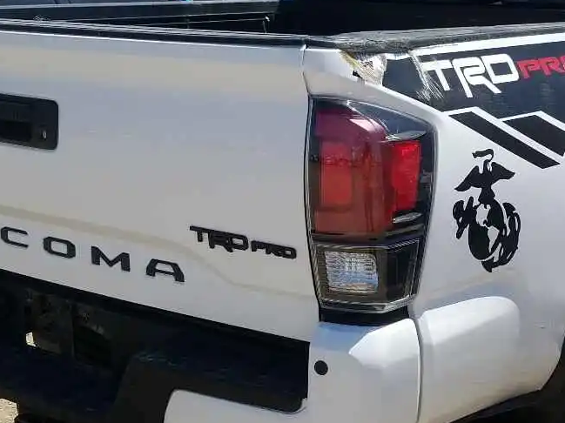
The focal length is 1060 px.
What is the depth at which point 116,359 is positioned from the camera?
2.60 m

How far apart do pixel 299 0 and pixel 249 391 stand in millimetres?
2518

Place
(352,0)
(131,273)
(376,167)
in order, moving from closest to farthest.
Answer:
(376,167) < (131,273) < (352,0)

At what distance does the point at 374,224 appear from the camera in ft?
6.78

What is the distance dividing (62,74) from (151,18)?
167cm

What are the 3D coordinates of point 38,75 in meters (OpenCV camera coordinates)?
(-0.57, -0.32, 2.56)

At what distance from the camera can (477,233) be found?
87.7 inches

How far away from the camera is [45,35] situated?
2.54 metres

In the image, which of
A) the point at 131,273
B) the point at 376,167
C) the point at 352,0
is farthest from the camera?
the point at 352,0

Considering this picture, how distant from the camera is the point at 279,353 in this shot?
2288 mm

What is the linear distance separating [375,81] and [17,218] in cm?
107

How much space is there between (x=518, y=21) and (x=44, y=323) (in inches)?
78.6

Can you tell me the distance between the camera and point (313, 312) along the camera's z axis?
2.18m

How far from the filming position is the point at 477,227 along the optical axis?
2.23 metres

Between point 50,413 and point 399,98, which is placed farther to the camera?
point 50,413

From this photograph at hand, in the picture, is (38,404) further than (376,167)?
Yes

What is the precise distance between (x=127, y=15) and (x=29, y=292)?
1.58 metres

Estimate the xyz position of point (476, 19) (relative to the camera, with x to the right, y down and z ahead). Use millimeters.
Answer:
(708, -702, 3826)

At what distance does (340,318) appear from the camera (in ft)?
7.01

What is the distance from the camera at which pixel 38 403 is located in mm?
2575

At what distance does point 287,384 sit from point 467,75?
76cm

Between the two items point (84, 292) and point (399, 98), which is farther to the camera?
point (84, 292)

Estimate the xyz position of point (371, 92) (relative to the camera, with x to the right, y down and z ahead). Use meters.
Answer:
(0.17, -0.23, 2.07)
